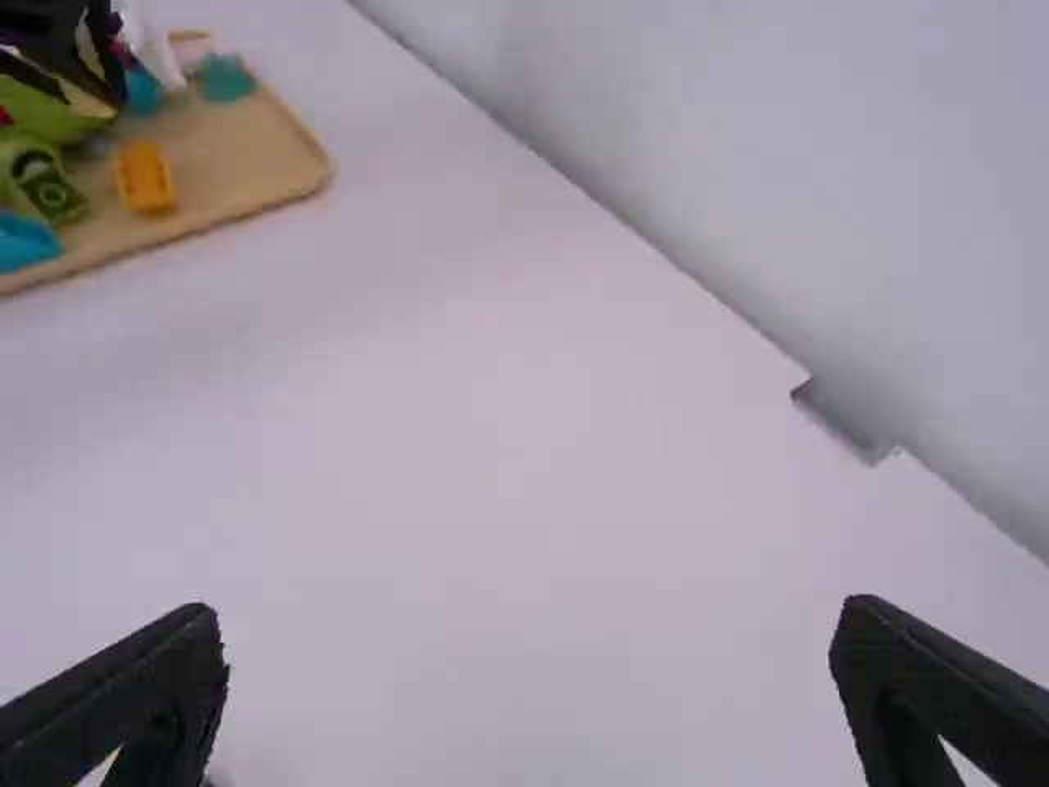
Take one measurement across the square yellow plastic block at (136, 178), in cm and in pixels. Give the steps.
Actual size ≈ 3.2 cm
Edge pixels: (118, 183), (167, 170)
Apparent size = √((167 - 118)² + (183 - 170)²) = 51 px
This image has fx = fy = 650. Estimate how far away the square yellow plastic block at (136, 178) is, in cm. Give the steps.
Depth = focal length × actual size / apparent size = 650 × 3.2 / 51 = 40.8 cm
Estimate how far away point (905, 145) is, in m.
0.34
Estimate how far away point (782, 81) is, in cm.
37.8
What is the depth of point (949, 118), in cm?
31.9
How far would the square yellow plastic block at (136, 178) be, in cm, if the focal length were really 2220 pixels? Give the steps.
Depth = focal length × actual size / apparent size = 2220 × 3.2 / 51 = 139.3 cm
